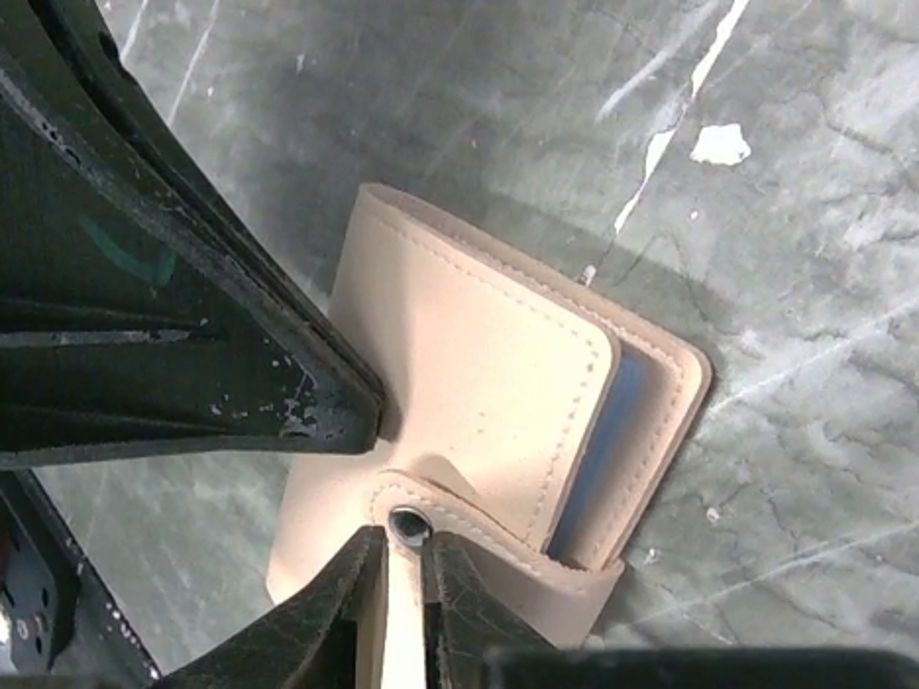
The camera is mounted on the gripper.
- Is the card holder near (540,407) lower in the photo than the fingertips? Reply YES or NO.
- NO.
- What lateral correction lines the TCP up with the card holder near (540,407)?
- Right: 21 millimetres.
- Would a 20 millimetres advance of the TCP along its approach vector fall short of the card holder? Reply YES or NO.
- NO.
